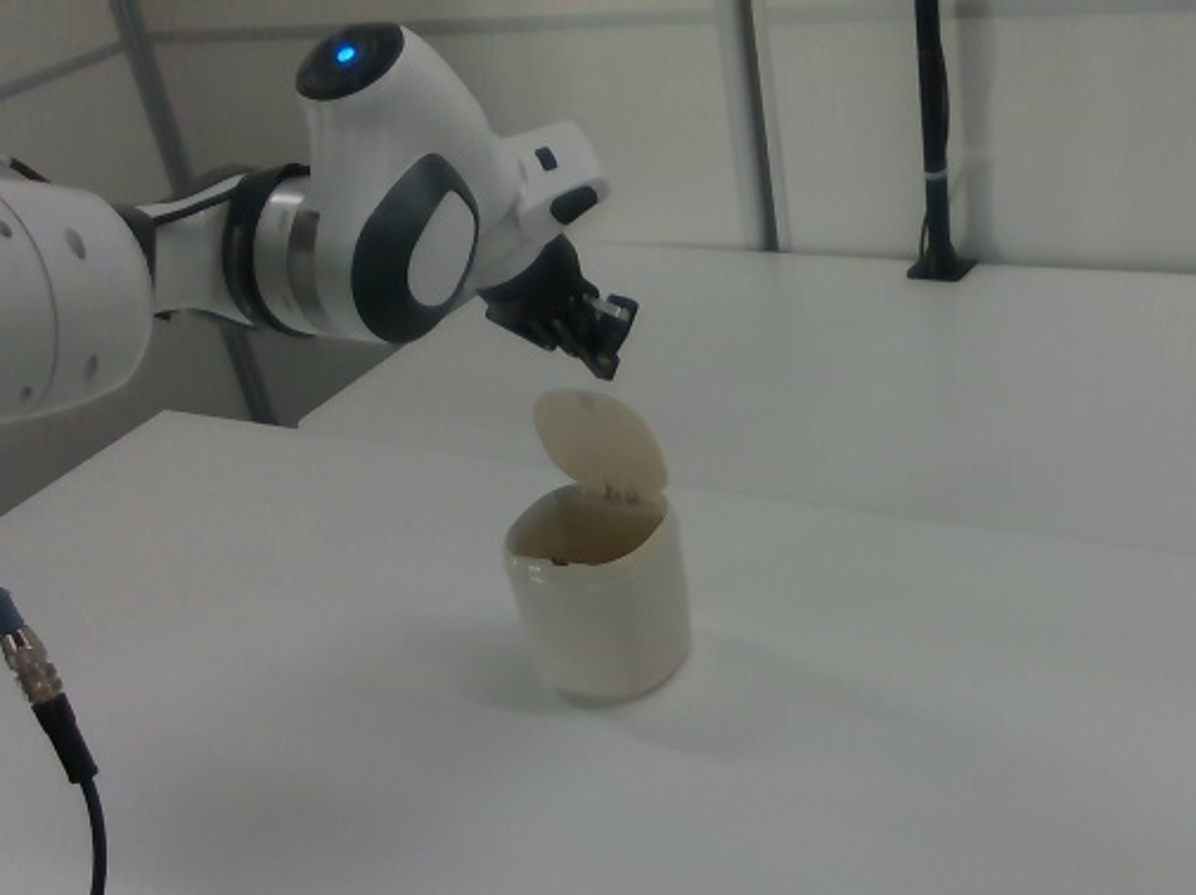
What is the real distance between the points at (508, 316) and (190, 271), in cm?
23.2
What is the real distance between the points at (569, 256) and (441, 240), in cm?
16.5
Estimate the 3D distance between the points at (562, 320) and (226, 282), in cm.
25.2
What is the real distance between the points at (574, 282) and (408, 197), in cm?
19.5
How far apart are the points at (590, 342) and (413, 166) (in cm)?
26.2
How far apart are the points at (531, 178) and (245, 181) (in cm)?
18.0
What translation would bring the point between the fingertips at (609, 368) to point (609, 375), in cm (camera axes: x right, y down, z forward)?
0.1, 0.7, -1.1
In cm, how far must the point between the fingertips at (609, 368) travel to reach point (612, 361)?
2.5
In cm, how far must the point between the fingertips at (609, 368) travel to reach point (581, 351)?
3.7
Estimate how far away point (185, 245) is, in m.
0.85
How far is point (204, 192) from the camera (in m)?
0.89
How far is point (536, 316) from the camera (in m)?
1.02
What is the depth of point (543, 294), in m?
1.01
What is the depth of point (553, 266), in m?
1.00
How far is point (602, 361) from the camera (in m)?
1.12
